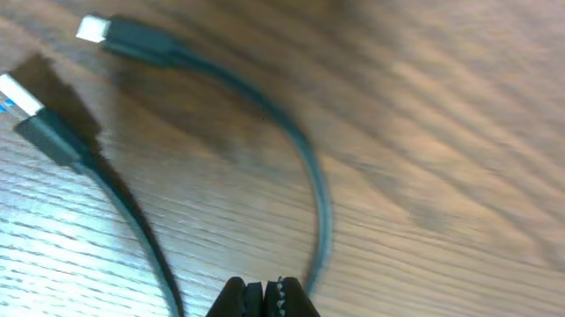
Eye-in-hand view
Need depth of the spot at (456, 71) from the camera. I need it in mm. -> 163
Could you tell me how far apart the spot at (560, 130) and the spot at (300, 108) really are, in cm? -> 13.5
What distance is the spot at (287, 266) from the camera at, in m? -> 0.151
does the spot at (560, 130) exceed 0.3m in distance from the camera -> nope
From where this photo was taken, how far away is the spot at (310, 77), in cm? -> 14.2
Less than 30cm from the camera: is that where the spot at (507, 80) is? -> yep
